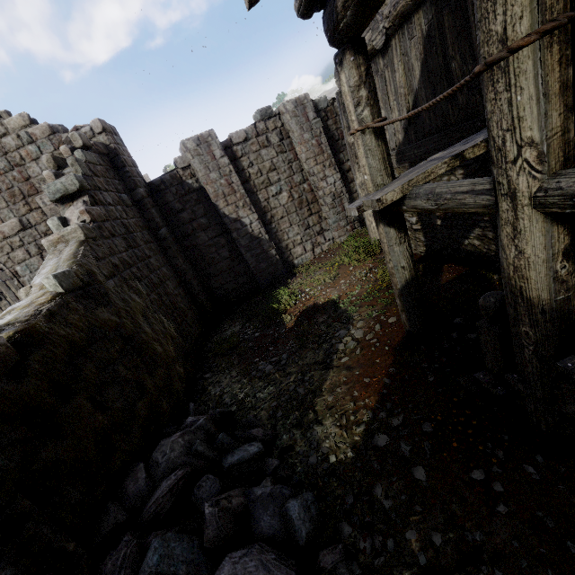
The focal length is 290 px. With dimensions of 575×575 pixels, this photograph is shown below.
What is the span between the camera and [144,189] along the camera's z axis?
9977 millimetres

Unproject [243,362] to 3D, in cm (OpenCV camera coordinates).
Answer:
(-112, 189, 723)

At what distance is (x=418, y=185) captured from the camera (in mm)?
3336

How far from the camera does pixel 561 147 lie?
1.84 metres

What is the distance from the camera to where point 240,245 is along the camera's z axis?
1174cm

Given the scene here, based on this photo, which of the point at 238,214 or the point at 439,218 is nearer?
the point at 439,218

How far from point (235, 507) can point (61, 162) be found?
28.5 ft

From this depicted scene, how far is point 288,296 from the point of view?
9383 mm

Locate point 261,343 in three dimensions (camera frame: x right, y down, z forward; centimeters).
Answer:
(-69, 152, 776)

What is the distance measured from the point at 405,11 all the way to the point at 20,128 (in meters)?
10.9

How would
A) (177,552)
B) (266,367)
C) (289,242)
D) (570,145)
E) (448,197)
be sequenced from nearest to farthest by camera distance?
(570,145), (448,197), (177,552), (266,367), (289,242)

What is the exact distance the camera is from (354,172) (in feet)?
30.1

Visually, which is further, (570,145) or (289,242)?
(289,242)

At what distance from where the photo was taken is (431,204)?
9.97ft

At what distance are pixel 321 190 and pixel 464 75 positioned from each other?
816 centimetres

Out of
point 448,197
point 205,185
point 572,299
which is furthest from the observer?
point 205,185

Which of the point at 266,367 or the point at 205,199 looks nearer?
the point at 266,367

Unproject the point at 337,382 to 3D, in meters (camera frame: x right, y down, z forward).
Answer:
(0.87, 1.66, 5.03)

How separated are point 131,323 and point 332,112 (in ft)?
39.1

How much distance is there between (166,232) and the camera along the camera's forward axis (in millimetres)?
10148

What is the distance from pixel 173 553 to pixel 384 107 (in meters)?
8.64

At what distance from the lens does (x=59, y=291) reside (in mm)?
4703

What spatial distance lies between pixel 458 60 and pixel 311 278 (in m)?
6.78
